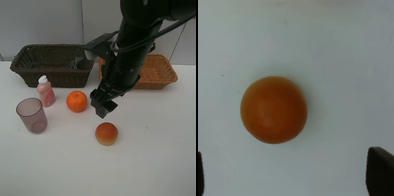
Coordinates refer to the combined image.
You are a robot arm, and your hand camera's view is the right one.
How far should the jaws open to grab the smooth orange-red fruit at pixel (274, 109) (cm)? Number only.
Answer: 6.6
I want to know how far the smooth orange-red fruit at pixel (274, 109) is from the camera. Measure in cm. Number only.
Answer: 22.4
